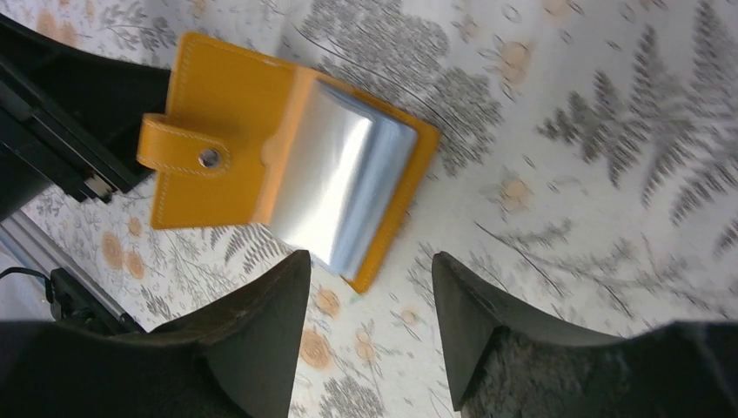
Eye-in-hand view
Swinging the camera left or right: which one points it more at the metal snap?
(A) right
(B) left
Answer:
B
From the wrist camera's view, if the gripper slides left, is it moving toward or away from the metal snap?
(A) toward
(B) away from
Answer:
A
